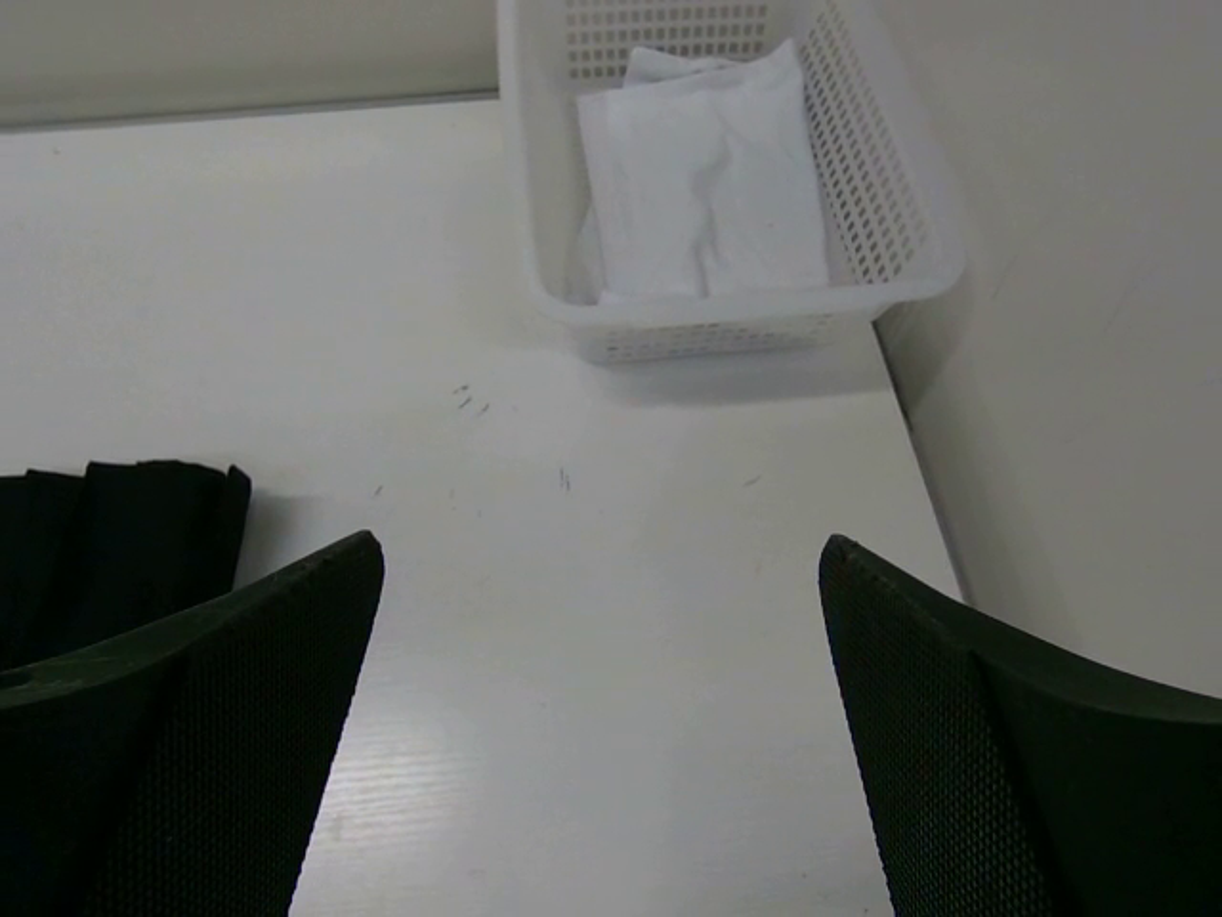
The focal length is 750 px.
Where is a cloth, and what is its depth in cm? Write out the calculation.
Pixel: (707, 195)
Opposite edges: (590, 177), (815, 164)
Apparent span = √((815 - 590)² + (177 - 164)²) = 225 px
True span ≈ 17.4 cm
Depth = focal length × true span / apparent span = 750 × 17.4 / 225 = 58.0 cm
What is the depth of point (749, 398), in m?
0.508
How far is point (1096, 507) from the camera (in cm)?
37.8
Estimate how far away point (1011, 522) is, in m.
0.453
